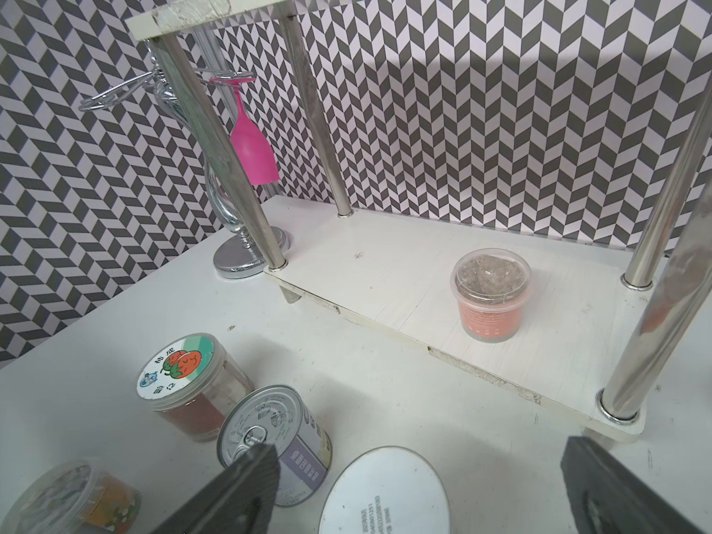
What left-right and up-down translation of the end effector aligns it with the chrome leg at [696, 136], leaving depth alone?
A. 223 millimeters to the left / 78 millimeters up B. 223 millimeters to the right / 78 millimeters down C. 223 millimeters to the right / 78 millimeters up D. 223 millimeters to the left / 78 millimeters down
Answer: C
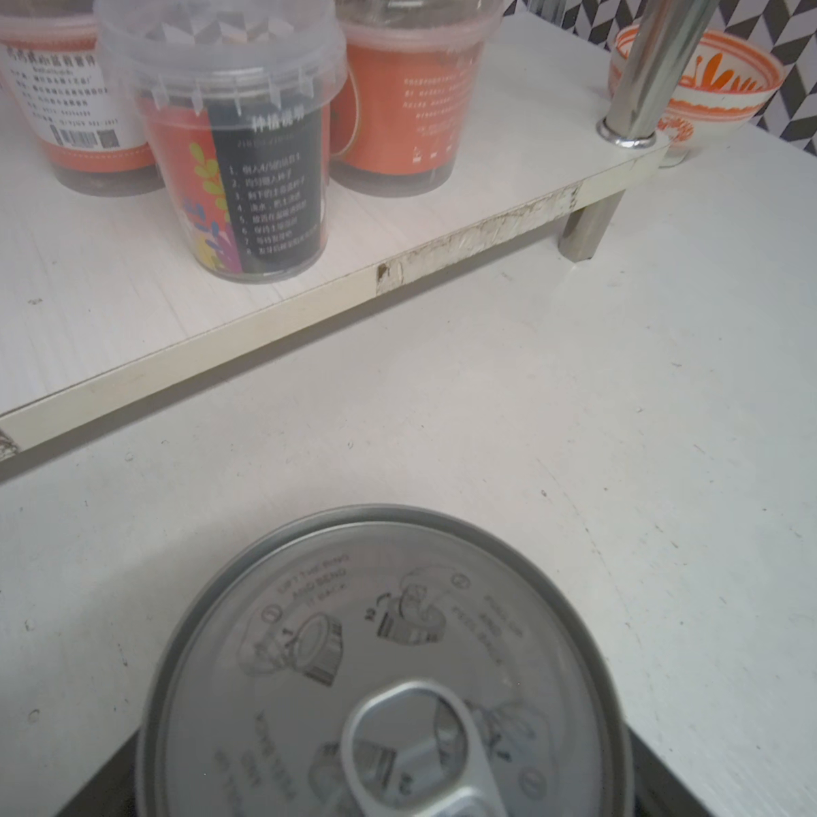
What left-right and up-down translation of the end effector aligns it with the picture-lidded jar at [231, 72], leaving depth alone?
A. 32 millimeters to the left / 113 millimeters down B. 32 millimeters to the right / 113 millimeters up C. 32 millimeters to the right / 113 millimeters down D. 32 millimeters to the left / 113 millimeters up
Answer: D
